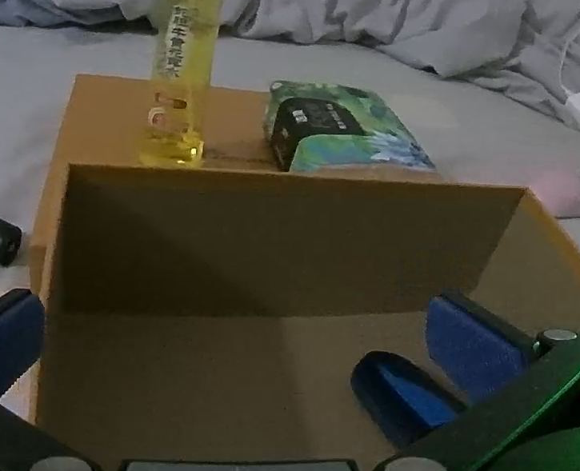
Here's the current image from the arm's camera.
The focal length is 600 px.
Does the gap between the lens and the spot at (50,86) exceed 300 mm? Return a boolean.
true

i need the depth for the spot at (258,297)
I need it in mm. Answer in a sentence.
The camera is separated from the spot at (258,297) by 377 mm.

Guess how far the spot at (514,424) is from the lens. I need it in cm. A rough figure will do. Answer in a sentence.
Seen from the camera, the spot at (514,424) lies at a depth of 8 cm.

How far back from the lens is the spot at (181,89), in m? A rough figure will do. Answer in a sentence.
The spot at (181,89) appears at a camera distance of 0.38 m.

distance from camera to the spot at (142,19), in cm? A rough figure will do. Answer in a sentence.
Along the camera's viewing axis, the spot at (142,19) is 79 cm out.

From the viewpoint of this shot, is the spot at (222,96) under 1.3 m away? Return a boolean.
true

